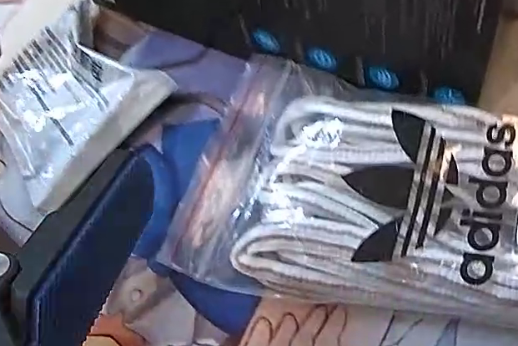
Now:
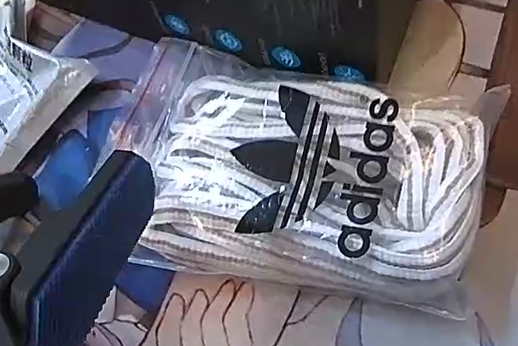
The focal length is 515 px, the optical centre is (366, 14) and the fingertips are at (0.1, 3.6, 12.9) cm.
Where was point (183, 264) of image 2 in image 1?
[284, 291]
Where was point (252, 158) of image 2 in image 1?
[365, 184]
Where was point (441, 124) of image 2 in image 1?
out of view
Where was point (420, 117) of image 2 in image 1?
out of view
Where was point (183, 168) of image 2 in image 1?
[289, 193]
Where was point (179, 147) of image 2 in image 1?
[283, 171]
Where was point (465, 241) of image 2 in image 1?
out of view
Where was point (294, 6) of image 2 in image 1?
[406, 26]
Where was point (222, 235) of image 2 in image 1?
[333, 262]
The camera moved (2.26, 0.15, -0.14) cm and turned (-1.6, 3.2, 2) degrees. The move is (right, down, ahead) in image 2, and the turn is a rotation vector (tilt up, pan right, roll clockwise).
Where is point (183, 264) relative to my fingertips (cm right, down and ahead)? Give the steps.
Match in image 1: (284, 291)
Lens distortion: too large to triangulate
Depth: about 13.3 cm
Right of the camera: about -5.5 cm
Down from the camera: about 7.4 cm
Offset = (right, down, depth) - fingertips = (-5.5, 7.4, 13.3) - (0.1, 3.6, 12.9) = (-5.6, 3.8, 0.4) cm
If I closed now, would that point be between the fingertips? no
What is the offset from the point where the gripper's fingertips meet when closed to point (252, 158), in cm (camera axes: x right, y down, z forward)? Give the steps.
Match in image 1: (365, 184)
Lens distortion: small
Without the rotation = (365, 184) rotated by (1.6, -3.2, -2) degrees = (342, 169)
Parallax in x = 342 - 252 = 90 px
Pixels from centre = 342 - 366 = -24 px
Depth = (focal length * move right - pixels from centre * move ahead) / parallax = (515 * 2.26 - (-24) * (-0.14)) / 90 = (1163.9 - 3.36) / 90 = 1160.54 / 90 = 12.9 cm
Right of the camera: about -3.0 cm
Down from the camera: about 3.8 cm
Offset = (right, down, depth) - fingertips = (-3.0, 3.8, 12.9) - (0.1, 3.6, 12.9) = (-3.1, 0.2, 0.0) cm
If I closed now, would that point be between the fingertips? maybe
